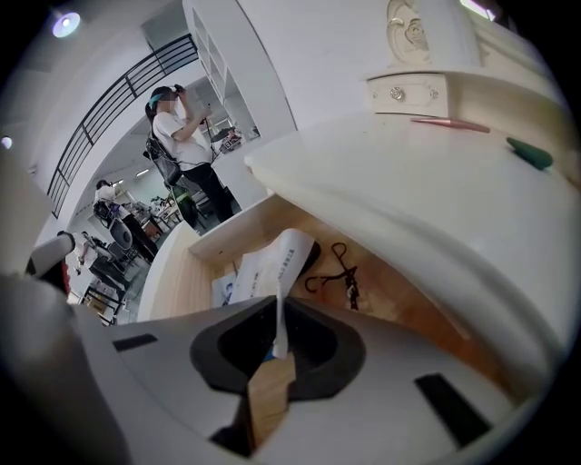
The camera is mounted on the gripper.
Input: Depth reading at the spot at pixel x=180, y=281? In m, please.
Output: 0.161 m
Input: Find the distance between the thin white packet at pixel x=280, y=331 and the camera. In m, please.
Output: 0.099 m
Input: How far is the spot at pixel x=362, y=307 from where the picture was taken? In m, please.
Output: 0.125 m
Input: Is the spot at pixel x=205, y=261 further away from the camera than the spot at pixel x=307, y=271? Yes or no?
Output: yes
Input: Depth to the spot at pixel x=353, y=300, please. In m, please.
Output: 0.128 m
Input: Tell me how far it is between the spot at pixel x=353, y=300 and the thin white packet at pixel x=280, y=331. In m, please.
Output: 0.082 m
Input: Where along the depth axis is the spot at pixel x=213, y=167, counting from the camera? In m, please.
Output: 0.741 m
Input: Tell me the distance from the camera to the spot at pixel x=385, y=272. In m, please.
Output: 0.139 m
